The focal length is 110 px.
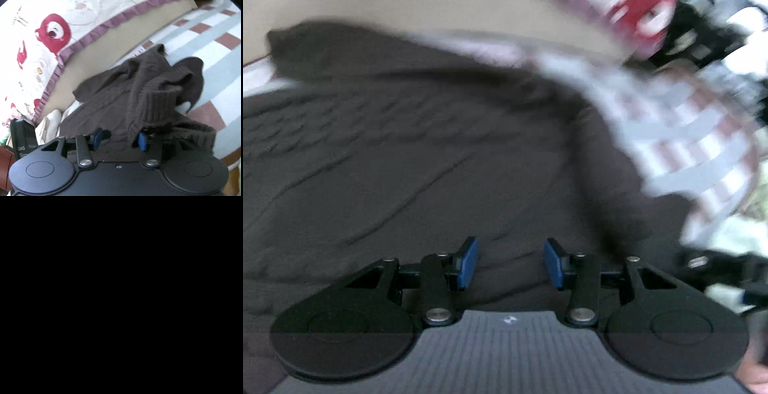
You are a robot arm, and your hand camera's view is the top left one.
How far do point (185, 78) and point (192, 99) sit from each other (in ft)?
0.122

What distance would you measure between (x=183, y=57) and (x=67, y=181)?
0.288 meters

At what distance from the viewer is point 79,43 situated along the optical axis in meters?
0.437

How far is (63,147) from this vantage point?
71mm

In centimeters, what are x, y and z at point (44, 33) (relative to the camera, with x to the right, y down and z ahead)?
(-38.4, -35.8, 37.5)

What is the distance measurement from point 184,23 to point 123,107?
1.318 feet

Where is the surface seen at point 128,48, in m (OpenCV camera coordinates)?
(0.033, -0.265, 0.482)

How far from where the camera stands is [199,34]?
0.216m

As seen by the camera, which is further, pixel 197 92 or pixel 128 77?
pixel 128 77

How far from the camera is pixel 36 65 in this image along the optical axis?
48.8 centimetres

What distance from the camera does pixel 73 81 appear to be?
0.590m

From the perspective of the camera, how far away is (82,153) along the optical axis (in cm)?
6.4

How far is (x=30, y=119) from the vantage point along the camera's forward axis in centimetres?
79.2

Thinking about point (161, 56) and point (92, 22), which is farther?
point (92, 22)

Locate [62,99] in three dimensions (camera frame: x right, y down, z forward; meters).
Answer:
(-0.393, -0.037, 0.675)

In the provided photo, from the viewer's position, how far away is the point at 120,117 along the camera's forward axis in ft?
0.776

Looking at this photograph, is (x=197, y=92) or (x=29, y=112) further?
(x=29, y=112)

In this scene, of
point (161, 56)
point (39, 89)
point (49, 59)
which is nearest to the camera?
point (161, 56)

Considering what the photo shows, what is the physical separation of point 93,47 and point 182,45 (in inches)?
15.26

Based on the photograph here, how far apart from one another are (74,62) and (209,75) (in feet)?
1.842

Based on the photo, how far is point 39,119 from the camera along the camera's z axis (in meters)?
0.796

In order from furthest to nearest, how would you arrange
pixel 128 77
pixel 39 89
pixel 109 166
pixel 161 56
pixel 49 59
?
pixel 39 89 → pixel 49 59 → pixel 128 77 → pixel 161 56 → pixel 109 166
